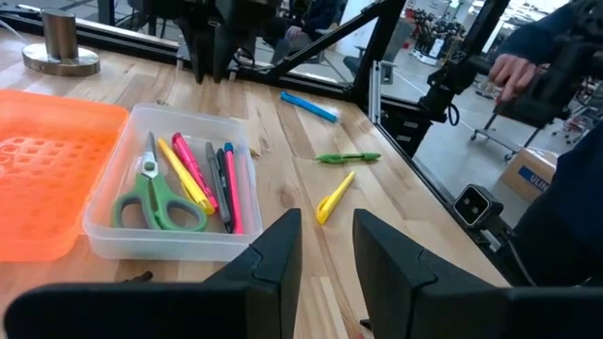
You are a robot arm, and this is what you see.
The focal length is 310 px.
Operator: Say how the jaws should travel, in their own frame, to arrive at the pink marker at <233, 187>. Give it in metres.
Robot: 0.088m to the left, 0.076m down, 0.214m forward.
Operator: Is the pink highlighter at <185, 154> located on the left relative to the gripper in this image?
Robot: Yes.
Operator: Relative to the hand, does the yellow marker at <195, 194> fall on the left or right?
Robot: Left.
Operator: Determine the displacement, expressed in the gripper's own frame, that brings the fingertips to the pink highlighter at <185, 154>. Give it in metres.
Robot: 0.146m to the left, 0.045m down, 0.237m forward.
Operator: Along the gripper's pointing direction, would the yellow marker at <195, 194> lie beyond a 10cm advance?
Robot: Yes.
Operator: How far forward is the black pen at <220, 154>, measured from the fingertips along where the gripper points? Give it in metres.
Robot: 0.266m.
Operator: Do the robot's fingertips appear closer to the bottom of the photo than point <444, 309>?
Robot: No.
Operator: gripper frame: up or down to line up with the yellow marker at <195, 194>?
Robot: Down.
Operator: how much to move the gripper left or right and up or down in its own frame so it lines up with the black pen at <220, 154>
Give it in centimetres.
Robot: 11.3cm to the left, 5.3cm down.
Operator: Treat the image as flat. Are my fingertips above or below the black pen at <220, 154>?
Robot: Below.
